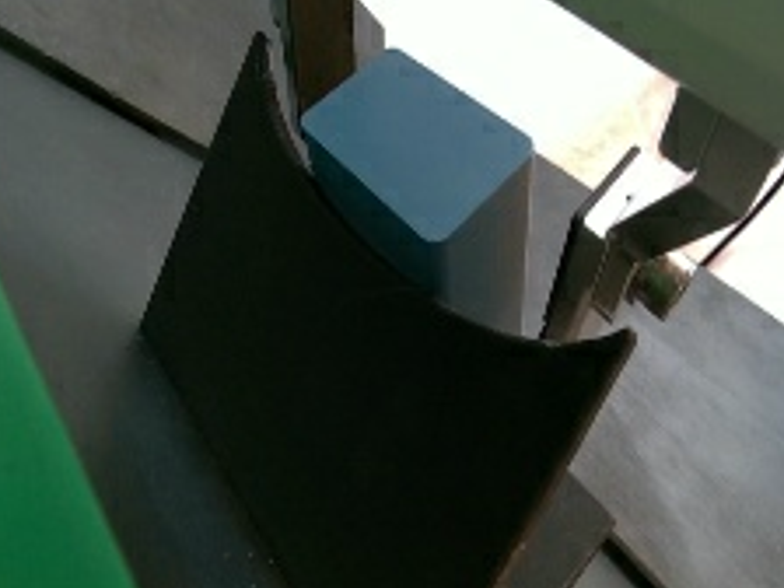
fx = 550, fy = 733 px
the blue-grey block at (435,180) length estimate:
6 centimetres.
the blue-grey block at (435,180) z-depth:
12 centimetres.
